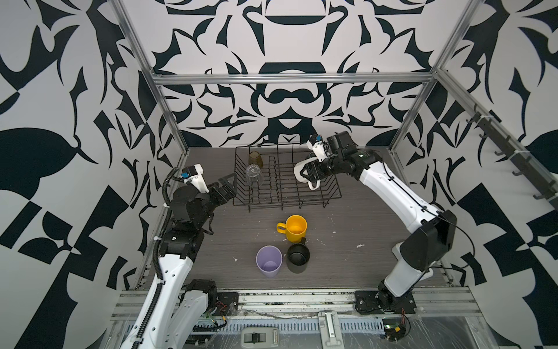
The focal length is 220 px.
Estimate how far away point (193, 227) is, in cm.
54.8
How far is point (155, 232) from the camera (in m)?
0.98
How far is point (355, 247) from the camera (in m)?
0.89
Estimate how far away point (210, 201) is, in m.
0.62
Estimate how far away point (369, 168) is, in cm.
55.4
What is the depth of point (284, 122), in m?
1.16
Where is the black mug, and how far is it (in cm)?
(298, 255), 85.4 cm
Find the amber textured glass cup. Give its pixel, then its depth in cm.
(255, 158), 105.8 cm
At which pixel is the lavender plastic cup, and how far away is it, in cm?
(269, 258), 73.5 cm
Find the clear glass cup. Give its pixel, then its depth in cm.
(253, 172), 98.5 cm
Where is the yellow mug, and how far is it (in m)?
(295, 227), 0.918 m
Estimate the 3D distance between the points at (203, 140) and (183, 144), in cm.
11.1
